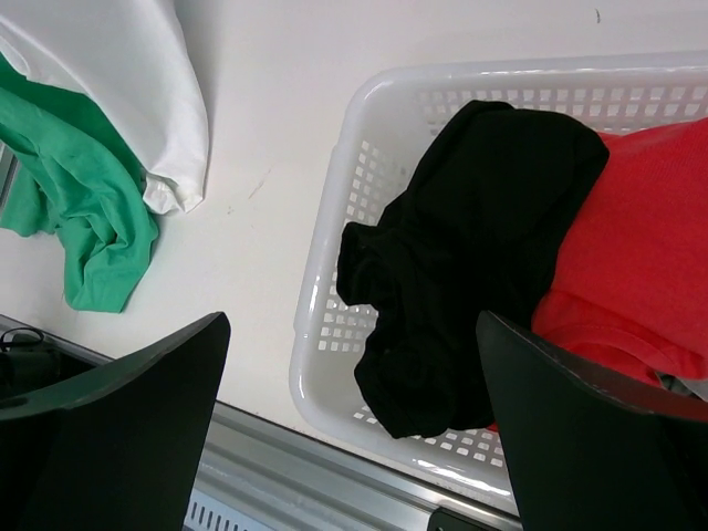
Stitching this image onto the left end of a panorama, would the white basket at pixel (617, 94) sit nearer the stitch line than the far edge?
yes
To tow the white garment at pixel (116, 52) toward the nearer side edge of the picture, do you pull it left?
yes
